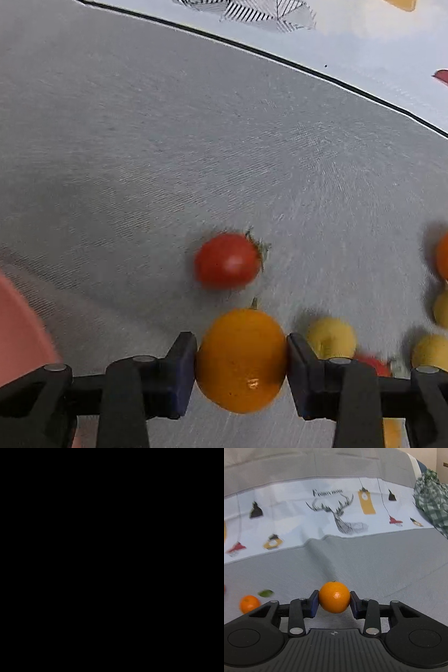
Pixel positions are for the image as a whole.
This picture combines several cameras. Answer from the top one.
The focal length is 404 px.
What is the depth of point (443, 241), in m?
0.23
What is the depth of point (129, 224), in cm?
21.6
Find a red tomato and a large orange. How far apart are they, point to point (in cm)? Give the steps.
Red tomato: at (228, 260), depth ≈ 20.2 cm
Large orange: at (243, 359), depth ≈ 13.1 cm
Offset across the image ≈ 3.1 cm
Depth offset = 20.2 - 13.1 = 7.1 cm
Distance = sqrt(offset across the image^2 + depth offset^2) = sqrt(3.1^2 + 7.1^2) = 7.7 cm
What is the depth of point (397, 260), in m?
0.24
